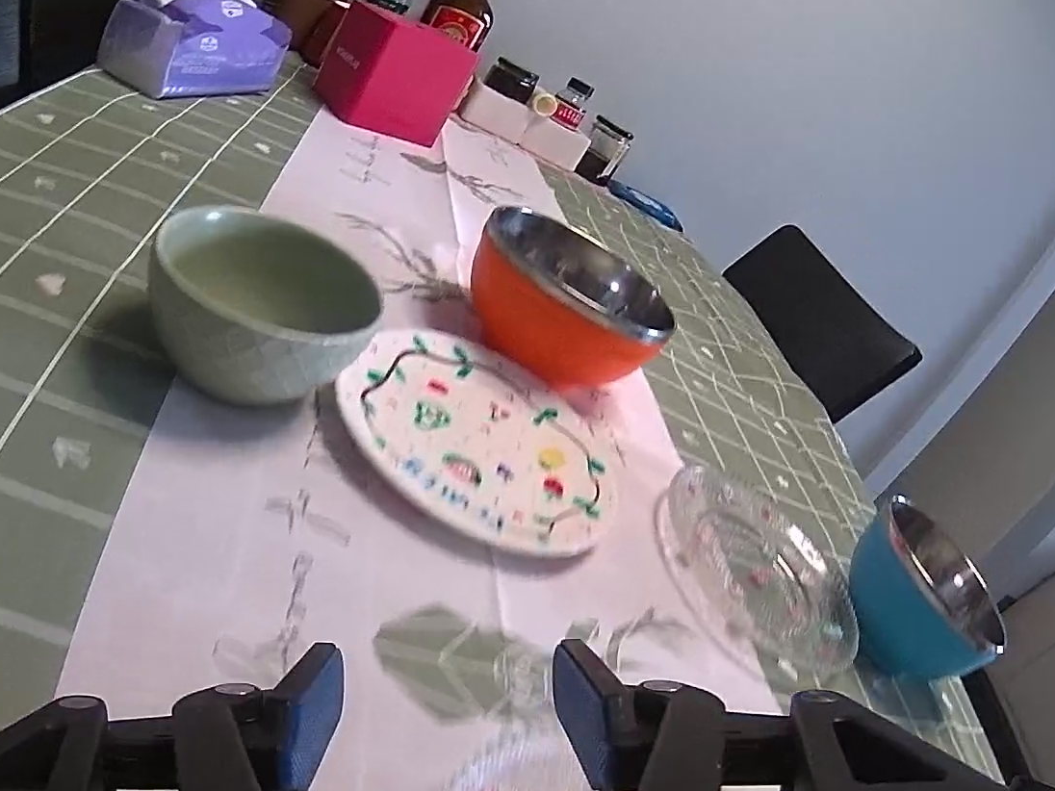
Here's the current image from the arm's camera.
**Question:** If the green bowl at <254, 349> were shoved to the left across the picture, would it head toward the middle or the edge?
**Answer:** The edge

**Question:** Suppose I mirror this picture across its vertical axis. Would the blue bowl at <928, 619> then appear on the left or right?
**Answer:** Left

